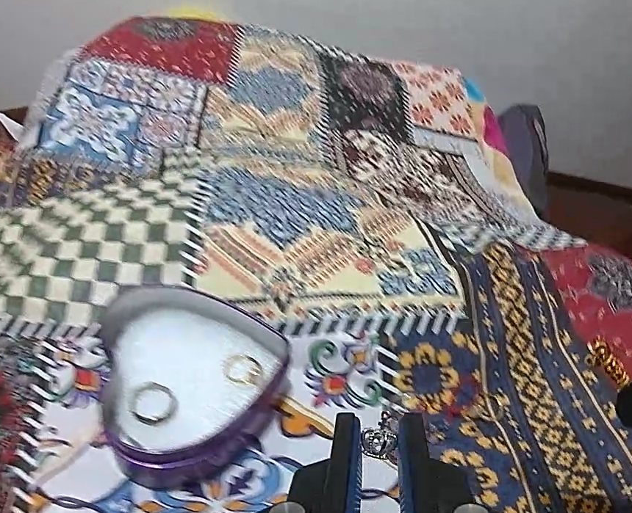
Question: What's the range from the camera to the surface at x=572, y=183?
a: 0.94 m
b: 1.85 m
Answer: b: 1.85 m

Question: Which is the closer of the two, the surface at x=560, y=122 or the surface at x=418, y=15?
a: the surface at x=418, y=15
b: the surface at x=560, y=122
Answer: a: the surface at x=418, y=15

Question: Length of the straight line joining the surface at x=433, y=53 and the surface at x=418, y=15?
a: 0.32 m
b: 0.16 m
c: 0.04 m
d: 0.08 m
Answer: b: 0.16 m

Question: How much farther than the surface at x=273, y=274 is the surface at x=289, y=79 from the camera?
a: 0.39 m
b: 0.24 m
Answer: a: 0.39 m

Question: Check which of the surface at x=433, y=53 and the surface at x=159, y=103 is farther from the camera.
a: the surface at x=433, y=53
b: the surface at x=159, y=103
Answer: a: the surface at x=433, y=53

